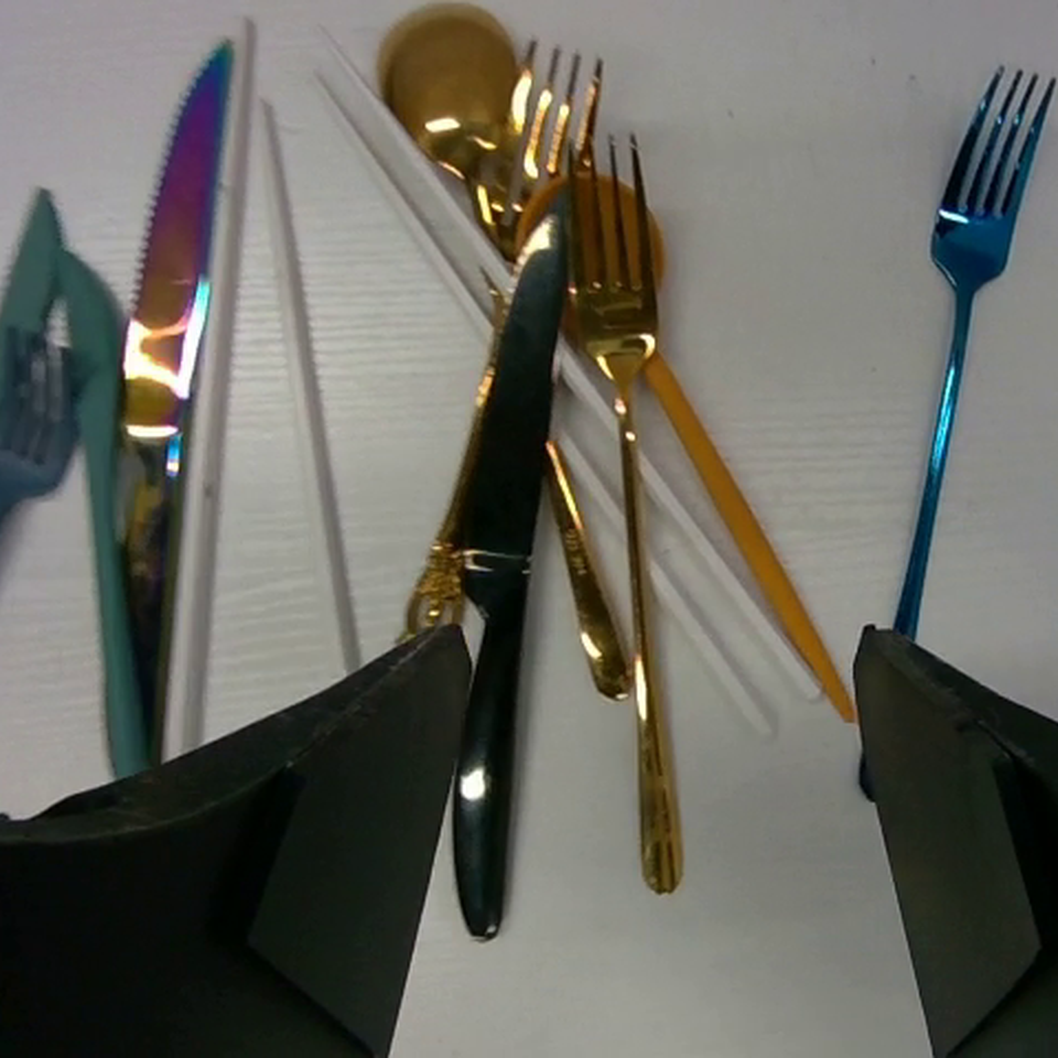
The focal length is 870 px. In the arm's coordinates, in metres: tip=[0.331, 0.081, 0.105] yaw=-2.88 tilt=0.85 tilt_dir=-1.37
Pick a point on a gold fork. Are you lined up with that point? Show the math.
Gold fork: at (616, 307)
Spot straight below the gripper: (636, 593)
Gap right in the image ≈ -0.006 m
Gap up in the image ≈ 0.080 m
Image right, in the arm's axes = (cos(yaw), sin(yaw)) = (cos(-2.88), sin(-2.88)) = (-0.966, -0.259)
Image up, in the arm's axes = (-sin(yaw), cos(yaw)) = (0.259, -0.966)
Move = gap right × image right + gap up × image up = -0.006 × (-0.966, -0.259) + 0.080 × (0.259, -0.966) = (0.027, -0.076) m
Target = tip + move = (0.331, 0.081) + (0.027, -0.076) = (0.358, 0.005) m
Distance to move = √(0.027² + (-0.076)²) = 0.081 m
Lined up (within 0.02 m)? 0.081 ≥ 0.02, so no
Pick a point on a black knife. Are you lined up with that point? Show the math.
Black knife: at (503, 490)
Spot straight below the gripper: (636, 593)
Gap right in the image ≈ -0.038 m
Gap up in the image ≈ 0.030 m
Image right, in the arm's axes = (cos(yaw), sin(yaw)) = (cos(-2.88), sin(-2.88)) = (-0.966, -0.259)
Image up, in the arm's axes = (-sin(yaw), cos(yaw)) = (0.259, -0.966)
Move = gap right × image right + gap up × image up = -0.038 × (-0.966, -0.259) + 0.030 × (0.259, -0.966) = (0.044, -0.019) m
Target = tip + move = (0.331, 0.081) + (0.044, -0.019) = (0.375, 0.062) m
Distance to move = √(0.044² + (-0.019)²) = 0.048 m
Lined up (within 0.02 m)? 0.048 ≥ 0.02, so no
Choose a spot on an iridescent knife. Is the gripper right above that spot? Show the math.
Iridescent knife: at (166, 336)
Spot straight below the gripper: (636, 593)
Gap right in the image ≈ -0.133 m
Gap up in the image ≈ 0.074 m
Image right, in the arm's axes = (cos(yaw), sin(yaw)) = (cos(-2.88), sin(-2.88)) = (-0.966, -0.259)
Image up, in the arm's axes = (-sin(yaw), cos(yaw)) = (0.259, -0.966)
Move = gap right × image right + gap up × image up = -0.133 × (-0.966, -0.259) + 0.074 × (0.259, -0.966) = (0.148, -0.037) m
Target = tip + move = (0.331, 0.081) + (0.148, -0.037) = (0.479, 0.044) m
Distance to move = √(0.148² + (-0.037)²) = 0.153 m
Lined up (within 0.02 m)? 0.153 ≥ 0.02, so no
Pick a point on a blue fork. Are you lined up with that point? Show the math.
Blue fork: at (979, 208)
Spot straight below the gripper: (636, 593)
Gap right in the image ≈ 0.102 m
Gap up in the image ≈ 0.113 m
Image right, in the arm's axes = (cos(yaw), sin(yaw)) = (cos(-2.88), sin(-2.88)) = (-0.966, -0.259)
Image up, in the arm's axes = (-sin(yaw), cos(yaw)) = (0.259, -0.966)
Move = gap right × image right + gap up × image up = 0.102 × (-0.966, -0.259) + 0.113 × (0.259, -0.966) = (-0.069, -0.136) m
Target = tip + move = (0.331, 0.081) + (-0.069, -0.136) = (0.262, -0.055) m
Distance to move = √((-0.069)² + (-0.136)²) = 0.153 m
Lined up (within 0.02 m)? 0.153 ≥ 0.02, so no
